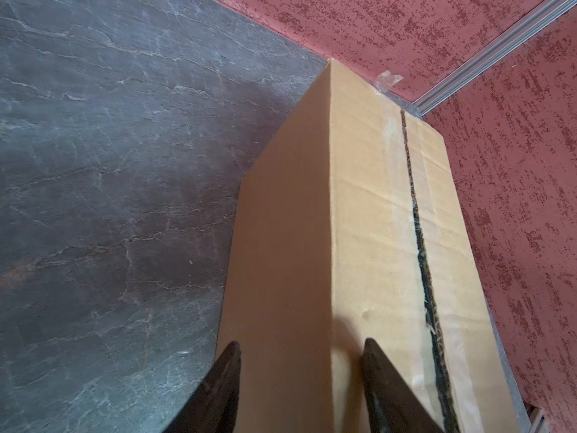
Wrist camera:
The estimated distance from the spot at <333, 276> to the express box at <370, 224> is 1.4 in.
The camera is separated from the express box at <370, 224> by 4.4 in.
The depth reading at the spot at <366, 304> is 3.7 in.
